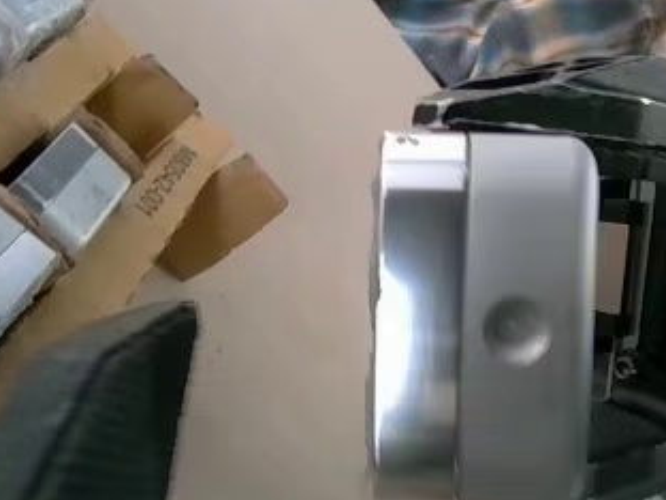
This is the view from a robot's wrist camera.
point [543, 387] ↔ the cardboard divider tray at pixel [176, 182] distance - 0.194 m
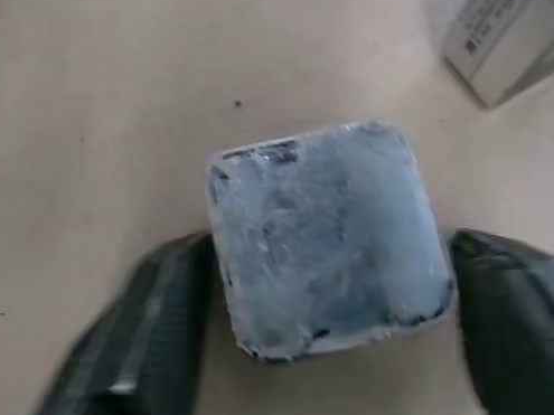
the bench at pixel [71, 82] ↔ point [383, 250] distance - 0.090 m
